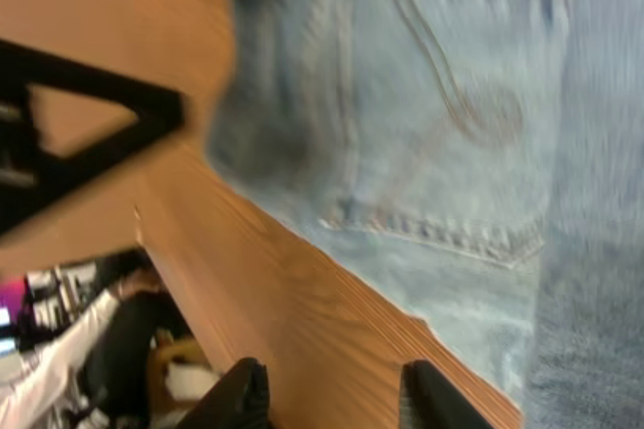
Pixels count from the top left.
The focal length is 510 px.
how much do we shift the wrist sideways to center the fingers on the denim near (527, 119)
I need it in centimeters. 7.8 centimeters to the right
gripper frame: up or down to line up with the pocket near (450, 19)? up
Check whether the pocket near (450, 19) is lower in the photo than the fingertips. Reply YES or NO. NO
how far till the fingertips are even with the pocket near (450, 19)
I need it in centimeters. 15.3 centimeters
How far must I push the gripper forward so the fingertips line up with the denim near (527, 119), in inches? 5.1 inches
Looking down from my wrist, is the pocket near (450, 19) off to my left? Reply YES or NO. NO
